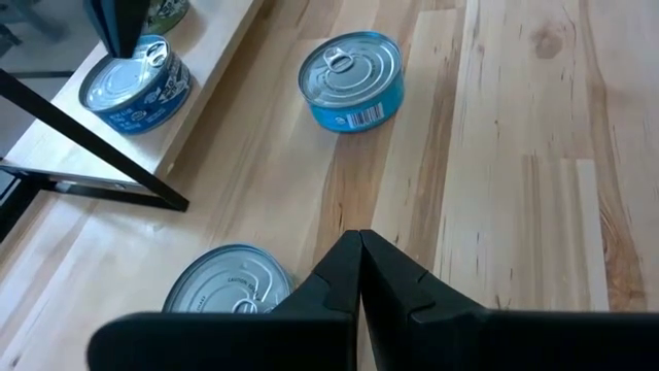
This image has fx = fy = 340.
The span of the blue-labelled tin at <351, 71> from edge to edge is 78 mm.
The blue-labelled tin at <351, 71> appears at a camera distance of 265 mm.
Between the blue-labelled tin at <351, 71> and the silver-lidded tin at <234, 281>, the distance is 178 mm.
